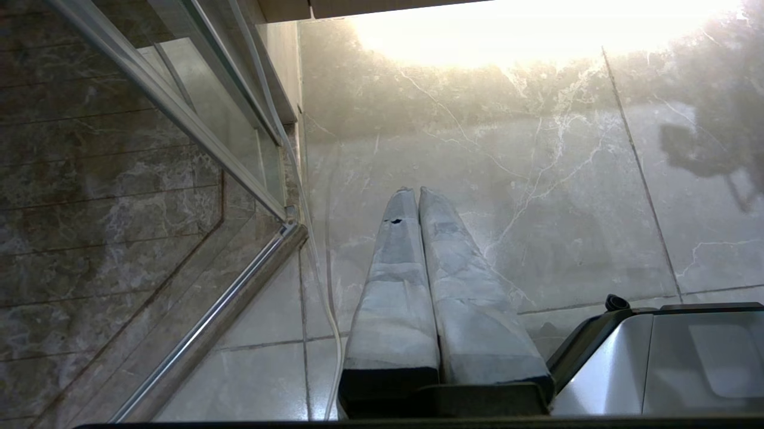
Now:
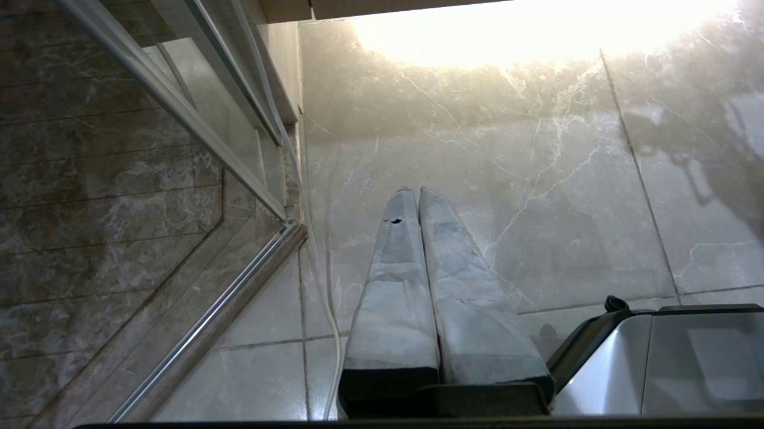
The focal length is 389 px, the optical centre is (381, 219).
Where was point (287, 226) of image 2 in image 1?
[288, 227]
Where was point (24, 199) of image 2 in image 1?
[24, 200]
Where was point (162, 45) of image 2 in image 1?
[160, 45]
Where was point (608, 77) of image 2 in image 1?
[610, 75]
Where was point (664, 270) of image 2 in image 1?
[666, 270]
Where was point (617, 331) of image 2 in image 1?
[618, 330]
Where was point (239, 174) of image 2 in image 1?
[237, 176]
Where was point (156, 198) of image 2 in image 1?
[155, 199]
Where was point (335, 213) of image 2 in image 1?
[336, 213]
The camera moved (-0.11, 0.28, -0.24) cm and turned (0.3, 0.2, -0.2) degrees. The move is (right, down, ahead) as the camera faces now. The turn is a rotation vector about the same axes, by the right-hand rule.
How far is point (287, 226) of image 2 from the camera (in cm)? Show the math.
Same point in image 1: (288, 227)
Lens distortion: small
Without the rotation = (288, 227) rotated by (-0.3, -0.2, 0.2) degrees = (287, 229)
Parallax in y = 229 − 226 = 3 px, too small to triangulate
Estimated depth ≈ 55.1 cm
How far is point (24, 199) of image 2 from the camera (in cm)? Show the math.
Same point in image 1: (24, 200)
Lens distortion: small
Without the rotation = (24, 200) rotated by (-0.3, -0.2, 0.2) degrees = (22, 201)
Parallax in x = 22 − 24 = -2 px, too small to triangulate
Estimated depth ≈ 58.8 cm
